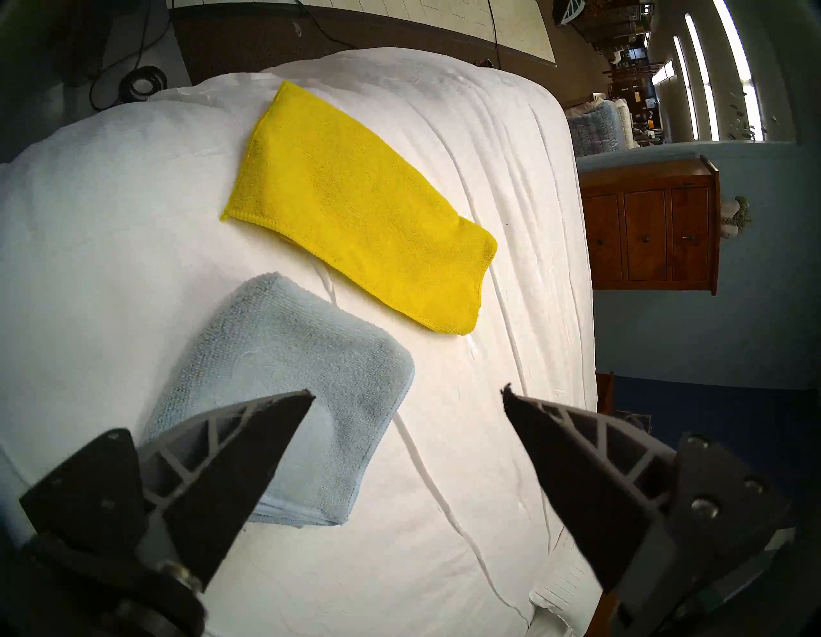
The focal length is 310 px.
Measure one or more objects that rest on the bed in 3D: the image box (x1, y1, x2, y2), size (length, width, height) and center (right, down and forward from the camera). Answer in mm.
- yellow towel: [221, 82, 497, 334], [261, 126, 17], [-9, -75, 267] mm

